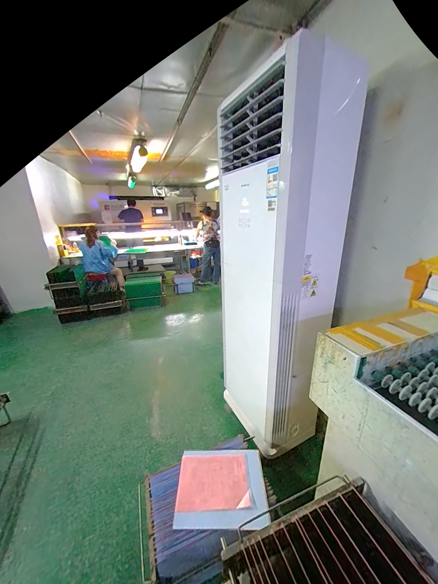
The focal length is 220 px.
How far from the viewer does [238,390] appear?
6.320ft

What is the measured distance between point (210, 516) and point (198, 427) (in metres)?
0.870

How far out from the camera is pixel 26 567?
100.9 centimetres

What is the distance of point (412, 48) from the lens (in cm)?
92.0

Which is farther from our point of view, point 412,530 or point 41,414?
point 41,414

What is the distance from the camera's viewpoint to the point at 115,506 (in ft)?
4.134

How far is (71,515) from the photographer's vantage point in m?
1.214

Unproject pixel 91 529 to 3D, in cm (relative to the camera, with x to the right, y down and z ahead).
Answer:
(-66.8, 123.9, 116.6)

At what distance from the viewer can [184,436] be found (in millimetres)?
1710

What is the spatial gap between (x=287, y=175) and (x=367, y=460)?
3.374 ft

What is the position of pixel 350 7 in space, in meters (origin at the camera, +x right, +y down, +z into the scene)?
(0.764, -1.651, 1.294)

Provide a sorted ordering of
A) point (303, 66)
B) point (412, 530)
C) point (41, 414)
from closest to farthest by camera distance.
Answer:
point (412, 530)
point (303, 66)
point (41, 414)

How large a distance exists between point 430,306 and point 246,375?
52.86 inches

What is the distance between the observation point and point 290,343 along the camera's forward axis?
3.867 feet

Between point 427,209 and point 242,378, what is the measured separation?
5.341 ft

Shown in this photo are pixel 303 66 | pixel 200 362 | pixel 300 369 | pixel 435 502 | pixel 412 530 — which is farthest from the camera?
pixel 200 362

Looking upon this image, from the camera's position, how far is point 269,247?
1.348 m

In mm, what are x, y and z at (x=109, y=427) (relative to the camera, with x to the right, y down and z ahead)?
(-875, 1087, 1790)

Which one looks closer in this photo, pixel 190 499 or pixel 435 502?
pixel 435 502

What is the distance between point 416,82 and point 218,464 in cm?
196.9

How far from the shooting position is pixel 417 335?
2.399 ft

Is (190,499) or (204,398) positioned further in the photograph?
(204,398)

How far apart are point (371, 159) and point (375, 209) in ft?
0.798
